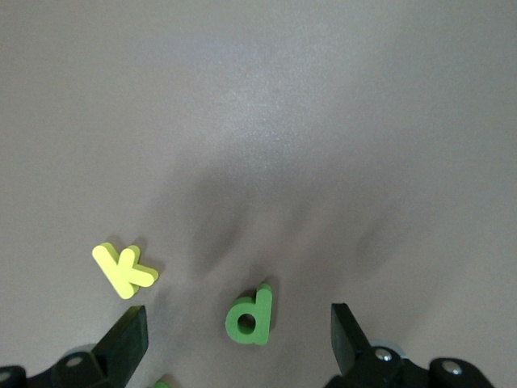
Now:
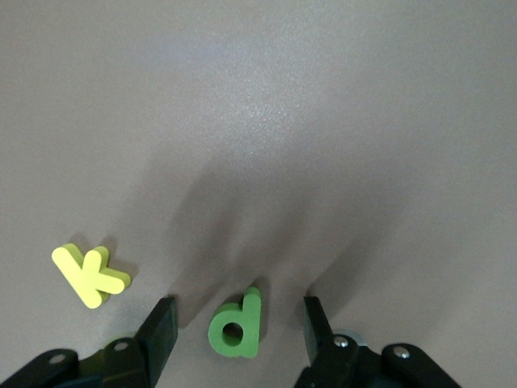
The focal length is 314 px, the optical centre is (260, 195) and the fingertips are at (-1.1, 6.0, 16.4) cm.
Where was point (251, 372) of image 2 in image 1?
[262, 358]
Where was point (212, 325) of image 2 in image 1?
[228, 315]
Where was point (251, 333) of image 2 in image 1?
[263, 323]
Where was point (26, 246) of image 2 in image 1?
[69, 244]
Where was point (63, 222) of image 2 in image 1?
[100, 224]
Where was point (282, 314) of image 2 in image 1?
[290, 307]
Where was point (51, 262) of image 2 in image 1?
[91, 258]
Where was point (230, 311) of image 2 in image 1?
[245, 303]
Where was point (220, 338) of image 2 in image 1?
[236, 327]
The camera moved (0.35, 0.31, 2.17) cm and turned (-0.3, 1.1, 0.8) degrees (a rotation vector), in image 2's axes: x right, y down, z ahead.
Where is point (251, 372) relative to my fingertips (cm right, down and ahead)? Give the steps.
Match in image 1: (262, 358)
Lens distortion: small
Without the rotation = (262, 358) rotated by (0.3, -1.1, -0.8) degrees = (258, 356)
Parallax in y = 356 - 372 = -16 px
Pixels from centre = 356 - 195 = 161 px
Depth = (focal length * move down - pixels from centre * move ahead) / parallax = (314 * 0.31 - 161 * 2.17) / (-16) = (97.34 - 349.37) / (-16) = -252.03 / (-16) = 15.8 cm
Right of the camera = (x - centre x) * depth / focal length = (251 - 260) * 15.8 / 314 = -0.5 cm
Down from the camera = (y - centre y) * depth / focal length = (372 - 195) * 15.8 / 314 = 8.9 cm
From the fingertips = (right, down, depth) - fingertips = (-0.5, 8.9, 15.8) - (-1.1, 6.0, 16.4) = (0.6, 2.9, -0.6) cm
Between the fingers? no
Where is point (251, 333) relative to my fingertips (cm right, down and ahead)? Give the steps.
Match in image 1: (263, 323)
Lens distortion: small
Without the rotation = (263, 323) rotated by (0.3, -1.1, -0.8) degrees = (259, 321)
Parallax in y = 321 - 333 = -12 px
Pixels from centre = 321 - 195 = 126 px
Depth = (focal length * move down - pixels from centre * move ahead) / parallax = (314 * 0.31 - 126 * 2.17) / (-12) = (97.34 - 273.42) / (-12) = -176.08 / (-12) = 14.7 cm
Right of the camera = (x - centre x) * depth / focal length = (251 - 260) * 14.7 / 314 = -0.4 cm
Down from the camera = (y - centre y) * depth / focal length = (333 - 195) * 14.7 / 314 = 6.5 cm
From the fingertips = (right, down, depth) - fingertips = (-0.4, 6.5, 14.7) - (-1.1, 6.0, 16.4) = (0.7, 0.5, -1.7) cm
Between the fingers? yes
